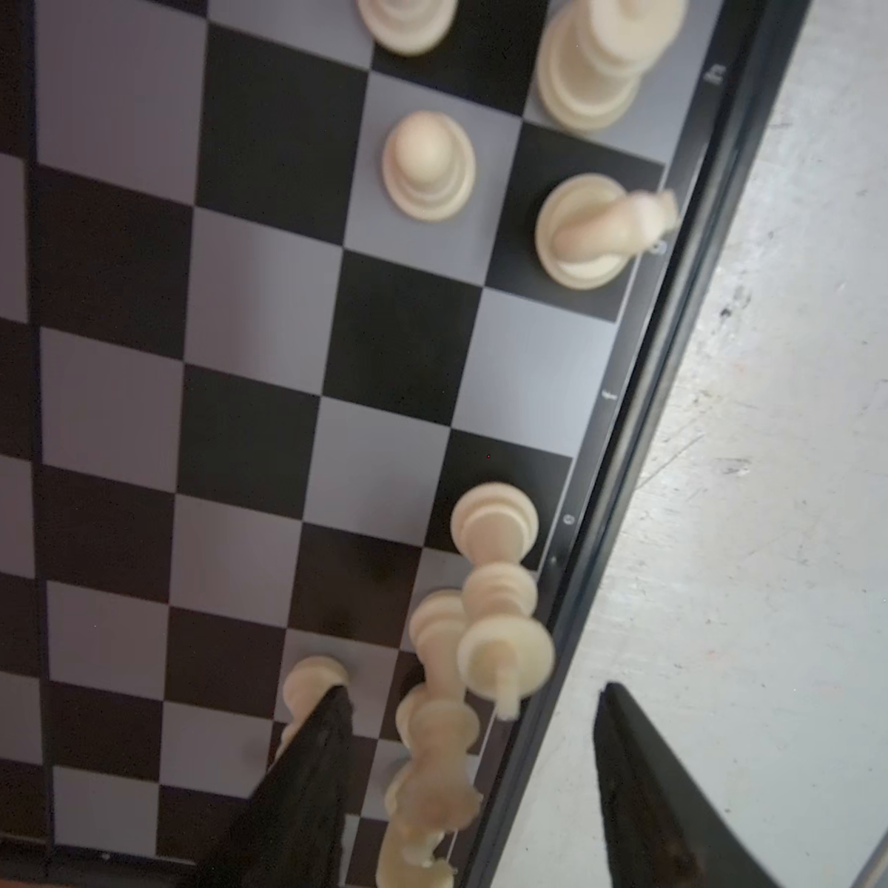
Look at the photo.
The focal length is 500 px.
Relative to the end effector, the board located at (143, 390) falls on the left.
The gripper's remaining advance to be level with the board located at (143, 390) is 1.3 in.
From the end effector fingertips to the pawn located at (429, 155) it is 3.6 in.
